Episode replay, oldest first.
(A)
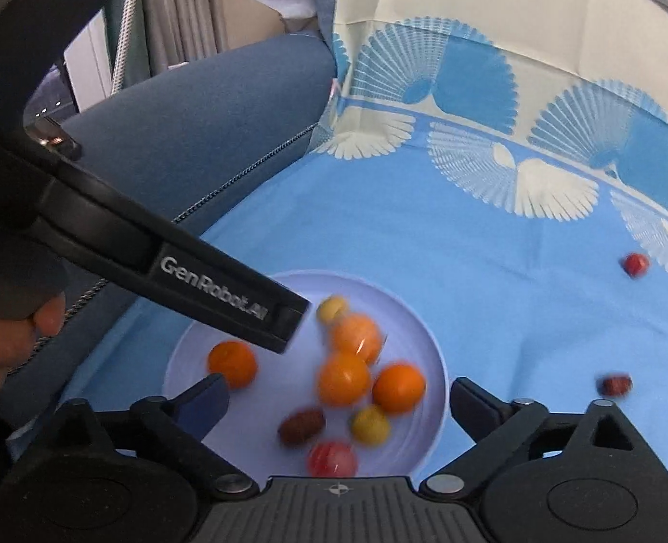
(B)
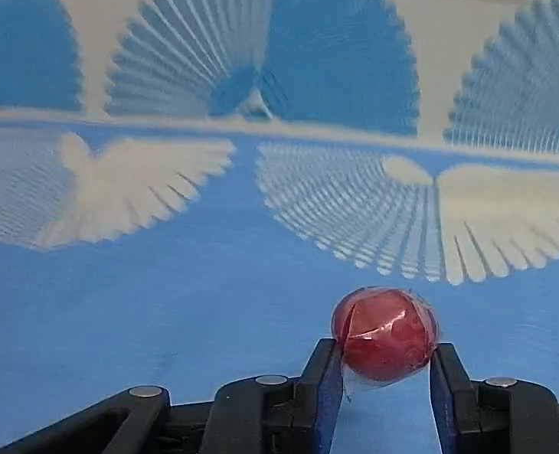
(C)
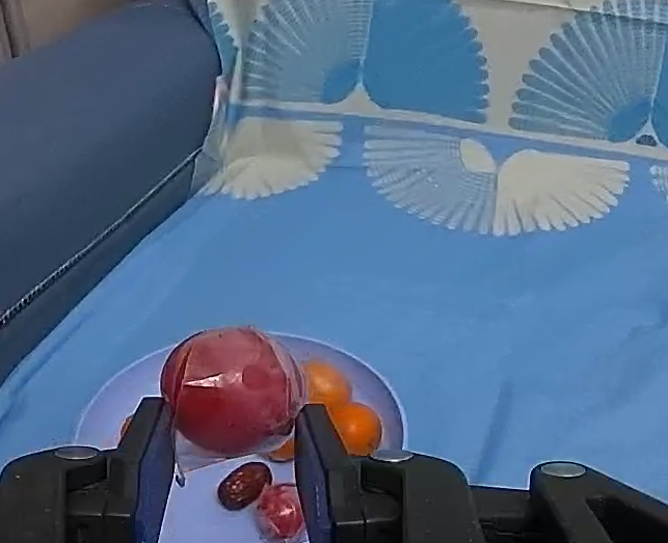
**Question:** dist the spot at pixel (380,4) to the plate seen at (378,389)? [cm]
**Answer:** 44.6 centimetres

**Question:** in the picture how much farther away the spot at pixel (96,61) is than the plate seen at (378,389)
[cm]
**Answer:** 21.8 centimetres

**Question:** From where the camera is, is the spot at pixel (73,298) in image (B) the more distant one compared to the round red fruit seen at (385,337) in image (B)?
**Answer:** yep

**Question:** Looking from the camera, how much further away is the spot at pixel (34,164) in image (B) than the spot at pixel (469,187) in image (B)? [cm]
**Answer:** 9.5 centimetres

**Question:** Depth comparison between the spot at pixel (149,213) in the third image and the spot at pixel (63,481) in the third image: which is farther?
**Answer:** the spot at pixel (149,213) in the third image

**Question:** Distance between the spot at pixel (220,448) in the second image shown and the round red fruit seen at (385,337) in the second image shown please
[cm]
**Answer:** 6.8 centimetres

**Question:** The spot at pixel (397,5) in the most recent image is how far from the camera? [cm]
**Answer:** 76.1 centimetres

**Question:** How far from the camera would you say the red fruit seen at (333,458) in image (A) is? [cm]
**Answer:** 19.0 centimetres

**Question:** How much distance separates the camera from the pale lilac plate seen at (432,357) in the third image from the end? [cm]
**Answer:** 24.2 centimetres

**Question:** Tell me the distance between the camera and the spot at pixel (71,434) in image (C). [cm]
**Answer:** 47.6 centimetres

